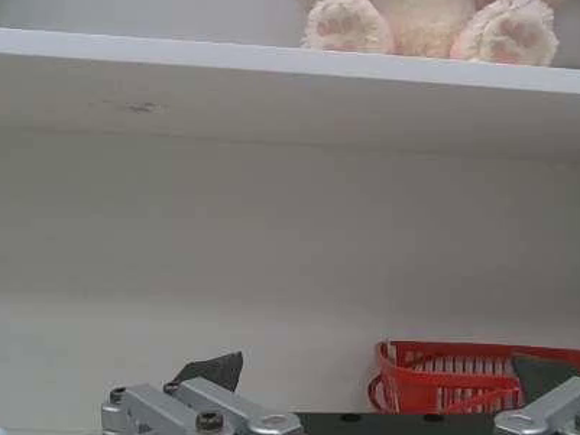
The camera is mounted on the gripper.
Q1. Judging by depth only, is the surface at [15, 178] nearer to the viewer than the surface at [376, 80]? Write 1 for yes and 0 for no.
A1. 0

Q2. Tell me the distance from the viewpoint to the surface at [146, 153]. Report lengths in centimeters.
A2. 64.1 centimeters

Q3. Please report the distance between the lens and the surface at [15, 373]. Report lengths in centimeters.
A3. 62.9 centimeters

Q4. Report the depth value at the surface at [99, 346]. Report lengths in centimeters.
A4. 62.6 centimeters

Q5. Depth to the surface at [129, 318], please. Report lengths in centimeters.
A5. 62.7 centimeters

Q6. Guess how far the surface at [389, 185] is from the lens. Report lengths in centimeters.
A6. 62.3 centimeters

